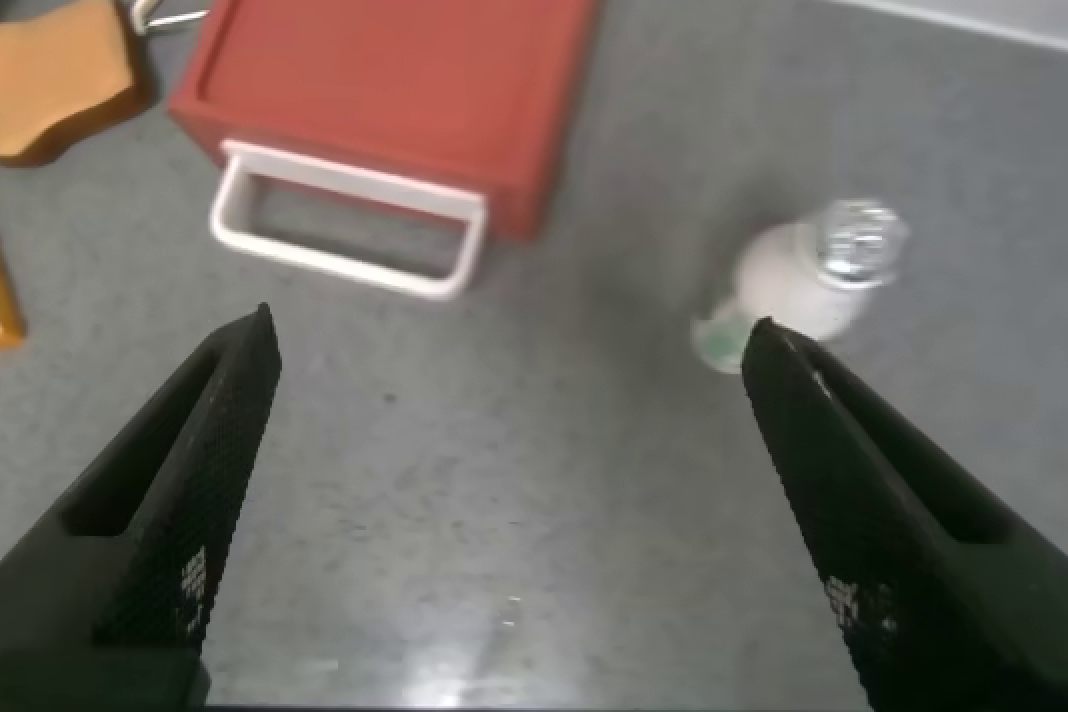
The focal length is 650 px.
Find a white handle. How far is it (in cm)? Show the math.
Position in the image: (255, 161)
Edges: (217, 194), (479, 251)
Span in the image = sqrt((479 - 217)^2 + (251 - 194)^2) = 268 px
True span: about 15.1 cm
Distance from the camera = focal length * true span / span in the image = 650 * 15.1 / 268 = 36.6 cm
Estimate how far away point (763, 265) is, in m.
0.261
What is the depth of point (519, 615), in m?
0.346
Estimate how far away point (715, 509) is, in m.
0.347
